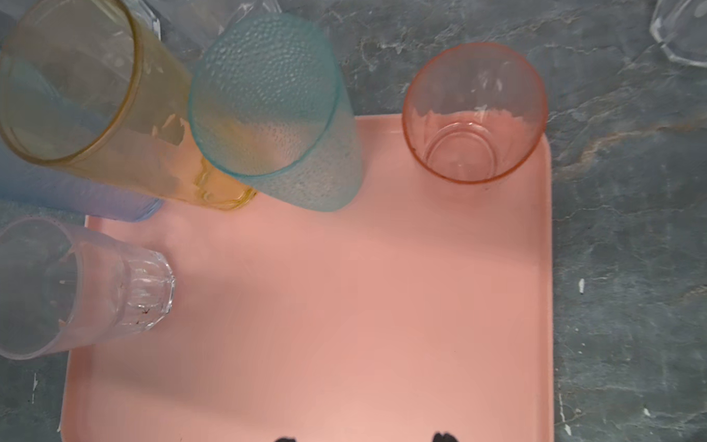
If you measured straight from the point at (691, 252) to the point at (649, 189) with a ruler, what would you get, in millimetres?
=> 46
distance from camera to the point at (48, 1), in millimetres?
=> 182
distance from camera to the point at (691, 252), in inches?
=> 8.7
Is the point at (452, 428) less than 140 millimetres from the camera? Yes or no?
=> no
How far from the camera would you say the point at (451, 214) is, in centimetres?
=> 25.7
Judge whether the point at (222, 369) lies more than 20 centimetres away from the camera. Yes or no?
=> yes
